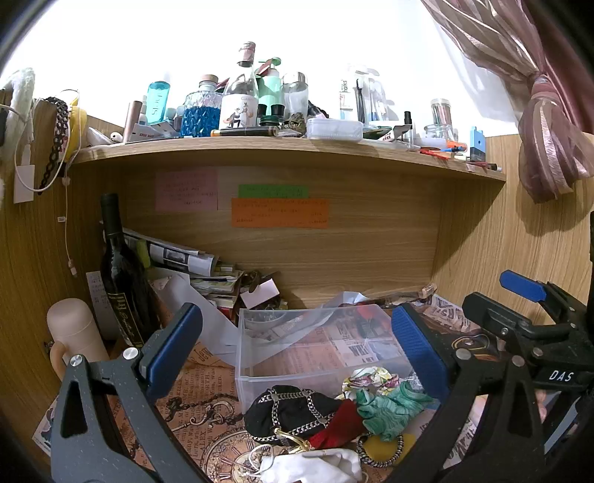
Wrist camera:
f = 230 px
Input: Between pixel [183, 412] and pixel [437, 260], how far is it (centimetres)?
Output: roughly 64.5 cm
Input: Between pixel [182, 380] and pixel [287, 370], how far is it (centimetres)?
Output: roughly 17.1 cm
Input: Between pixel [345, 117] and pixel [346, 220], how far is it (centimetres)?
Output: roughly 22.4 cm
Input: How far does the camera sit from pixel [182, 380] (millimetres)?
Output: roughly 270 mm
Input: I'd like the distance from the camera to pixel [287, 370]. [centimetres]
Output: roughly 32.5 cm
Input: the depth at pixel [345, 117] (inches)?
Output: roughly 16.1 in
